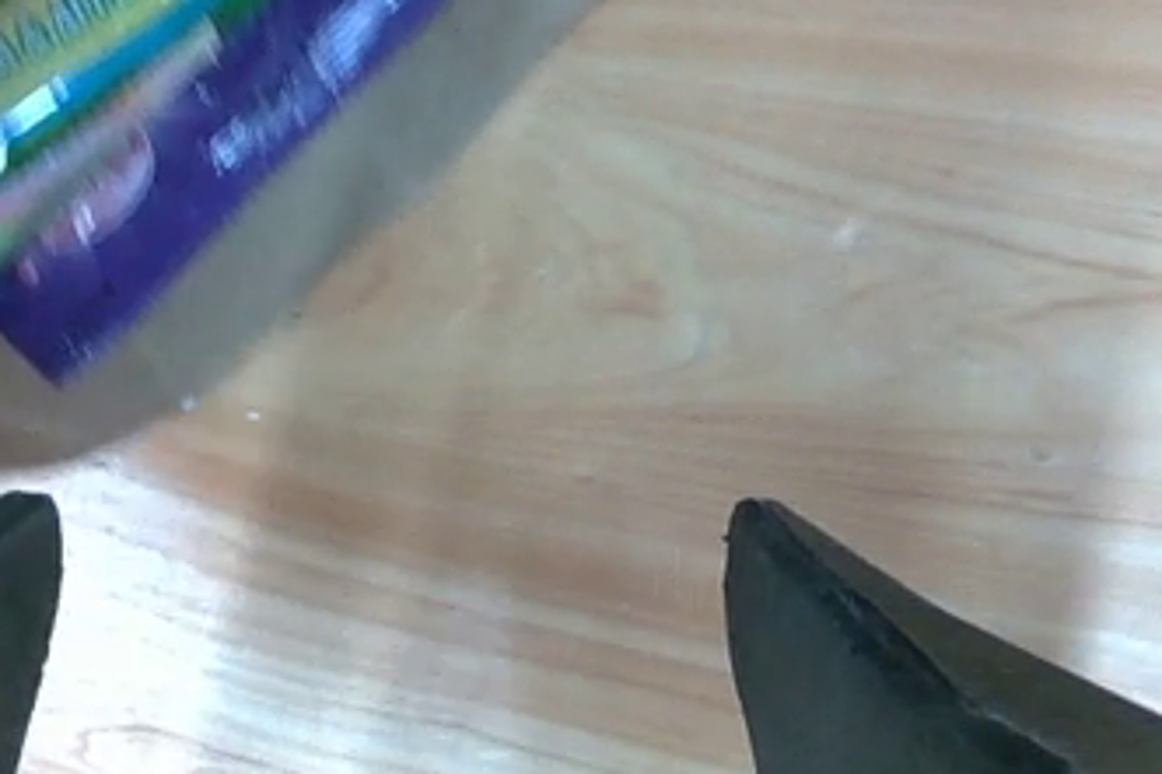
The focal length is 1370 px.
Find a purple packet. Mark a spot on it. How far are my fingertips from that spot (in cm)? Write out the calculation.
Where the fingertips would meet: pixel (385, 535), depth: about 14.9 cm
Purple packet: pixel (169, 180), depth: about 22.8 cm
Ahead = object depth - fingertip depth = 22.8 - 14.9 = 7.9 cm
Right of the fingertips: about -4.0 cm
Down from the fingertips: about -4.9 cm
Straight-line distance = sqrt(ahead^2 + right^2 + down^2) = sqrt(7.9^2 + (-4.0)^2 + (-4.9)^2) = 10.1 cm
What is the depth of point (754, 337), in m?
0.22
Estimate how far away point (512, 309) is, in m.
0.23
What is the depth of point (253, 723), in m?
0.23
